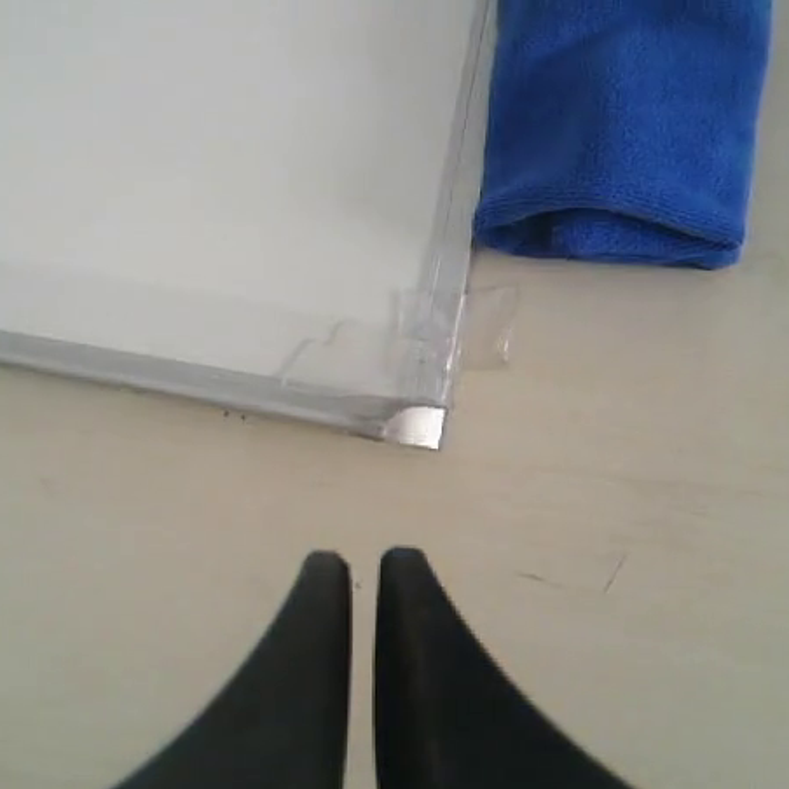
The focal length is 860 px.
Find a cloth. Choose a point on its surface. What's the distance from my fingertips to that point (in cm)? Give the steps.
Where the fingertips would meet: at (365, 611), depth ≈ 12.0 cm
Cloth: at (625, 121), depth ≈ 25.3 cm
Forward = object depth − fingertip depth = 25.3 − 12.0 = 13.3 cm
Right of the fingertips ≈ 7.6 cm
Down from the fingertips ≈ -10.9 cm
Distance = √(forward² + right² + down²) = √(13.3² + 7.6² + (-10.9)²) = 18.8 cm
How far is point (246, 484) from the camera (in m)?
0.314
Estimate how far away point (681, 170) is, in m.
0.253
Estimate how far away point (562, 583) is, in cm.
28.1
